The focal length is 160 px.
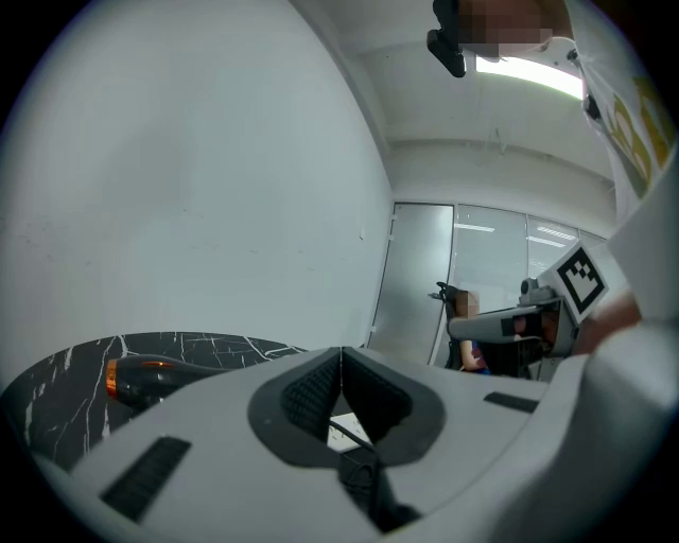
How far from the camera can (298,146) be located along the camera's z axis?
673 mm

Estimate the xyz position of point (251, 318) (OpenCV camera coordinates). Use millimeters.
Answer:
(-363, 195, 607)

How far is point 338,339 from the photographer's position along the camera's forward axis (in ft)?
4.461

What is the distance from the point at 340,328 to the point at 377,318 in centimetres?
92.5

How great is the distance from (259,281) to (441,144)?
3061 mm

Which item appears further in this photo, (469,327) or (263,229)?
(263,229)

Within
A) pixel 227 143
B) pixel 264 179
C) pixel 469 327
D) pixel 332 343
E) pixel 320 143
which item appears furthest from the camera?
pixel 332 343

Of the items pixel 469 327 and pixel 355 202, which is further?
pixel 355 202

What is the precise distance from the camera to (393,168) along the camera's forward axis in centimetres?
223.3

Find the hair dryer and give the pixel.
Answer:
(143,378)

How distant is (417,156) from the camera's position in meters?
2.071

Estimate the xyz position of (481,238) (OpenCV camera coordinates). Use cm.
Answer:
(185.3, -44.7, 166.2)

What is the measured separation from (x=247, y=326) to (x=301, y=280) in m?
0.366

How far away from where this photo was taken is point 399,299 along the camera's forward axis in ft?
6.626

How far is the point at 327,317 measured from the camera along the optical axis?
1139mm

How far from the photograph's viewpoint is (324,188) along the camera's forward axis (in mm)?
903

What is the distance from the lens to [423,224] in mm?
2018

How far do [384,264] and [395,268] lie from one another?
157 millimetres
